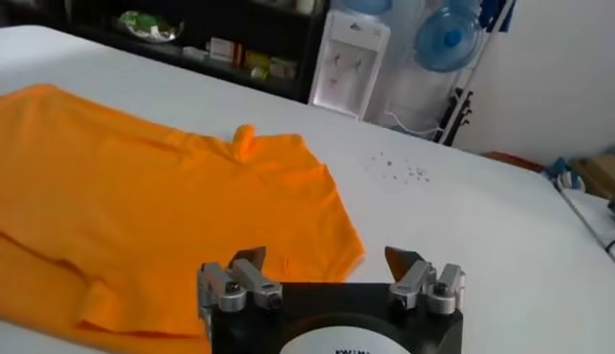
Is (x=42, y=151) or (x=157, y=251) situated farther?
(x=42, y=151)

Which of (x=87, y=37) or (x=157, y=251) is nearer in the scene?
(x=157, y=251)

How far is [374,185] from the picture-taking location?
1.618ft

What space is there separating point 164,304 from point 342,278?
0.17m

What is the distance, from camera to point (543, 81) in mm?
1666

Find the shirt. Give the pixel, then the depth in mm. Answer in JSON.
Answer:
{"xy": [144, 212], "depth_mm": 349}

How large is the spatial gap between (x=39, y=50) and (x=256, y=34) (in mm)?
1333

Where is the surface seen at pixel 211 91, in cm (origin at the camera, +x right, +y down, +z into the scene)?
(-20.1, -17.9, 64.3)

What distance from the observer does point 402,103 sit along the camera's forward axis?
74.79 inches

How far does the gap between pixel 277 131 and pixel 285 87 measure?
1.26 m

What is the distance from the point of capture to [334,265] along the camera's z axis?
34.8 centimetres

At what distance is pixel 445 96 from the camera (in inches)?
71.36

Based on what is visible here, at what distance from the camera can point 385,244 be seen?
0.39 m

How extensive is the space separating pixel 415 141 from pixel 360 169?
0.662ft

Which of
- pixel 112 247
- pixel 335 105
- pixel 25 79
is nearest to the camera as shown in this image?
pixel 112 247

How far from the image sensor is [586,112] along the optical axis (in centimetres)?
169.8

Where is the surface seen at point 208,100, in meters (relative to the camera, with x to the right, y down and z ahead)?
(-0.197, -0.153, 0.607)

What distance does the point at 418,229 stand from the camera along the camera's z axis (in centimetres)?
43.0
